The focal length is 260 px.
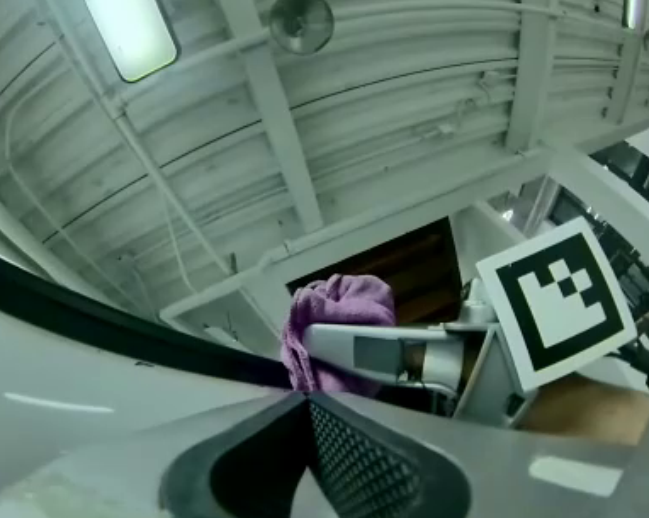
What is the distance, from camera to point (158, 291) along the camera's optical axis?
60.18 inches

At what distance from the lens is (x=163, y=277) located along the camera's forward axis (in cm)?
148.3

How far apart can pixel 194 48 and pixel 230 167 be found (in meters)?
0.567

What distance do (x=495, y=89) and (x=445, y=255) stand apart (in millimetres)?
1226

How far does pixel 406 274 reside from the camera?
6.318ft

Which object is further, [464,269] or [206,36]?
[464,269]

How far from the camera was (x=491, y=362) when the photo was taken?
4.47 inches

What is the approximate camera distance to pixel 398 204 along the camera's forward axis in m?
1.413

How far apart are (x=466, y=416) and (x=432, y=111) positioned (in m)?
1.644

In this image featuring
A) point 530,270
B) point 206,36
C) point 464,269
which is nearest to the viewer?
point 530,270

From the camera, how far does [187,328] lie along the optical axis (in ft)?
4.685

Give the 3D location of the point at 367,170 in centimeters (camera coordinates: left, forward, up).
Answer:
(-26.1, 148.6, 52.3)

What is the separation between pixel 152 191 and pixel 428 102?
1.574 m

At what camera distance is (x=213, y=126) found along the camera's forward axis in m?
1.028

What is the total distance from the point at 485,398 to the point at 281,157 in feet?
3.637

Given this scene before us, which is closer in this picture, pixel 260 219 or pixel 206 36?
pixel 206 36

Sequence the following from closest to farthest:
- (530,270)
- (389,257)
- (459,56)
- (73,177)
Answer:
(530,270), (73,177), (459,56), (389,257)

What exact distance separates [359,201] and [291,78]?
2.733ft

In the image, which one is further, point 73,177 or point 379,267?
point 379,267

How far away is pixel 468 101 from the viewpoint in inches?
53.09

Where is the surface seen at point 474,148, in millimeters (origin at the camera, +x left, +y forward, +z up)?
(-1086, 1658, 787)

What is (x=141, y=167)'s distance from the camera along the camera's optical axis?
3.312ft

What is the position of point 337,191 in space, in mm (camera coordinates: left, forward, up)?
(-80, 1536, 411)
